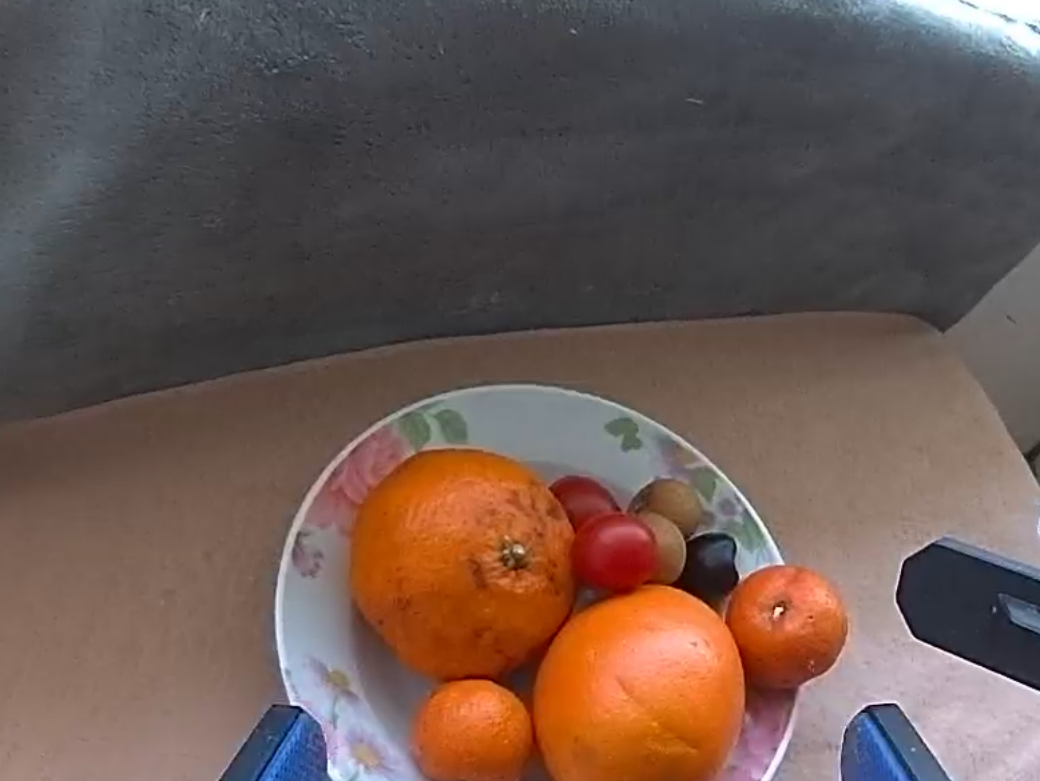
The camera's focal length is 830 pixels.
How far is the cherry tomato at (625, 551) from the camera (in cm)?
26.0
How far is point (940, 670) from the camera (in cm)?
32.6
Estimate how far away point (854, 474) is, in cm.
36.9
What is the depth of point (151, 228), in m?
0.21
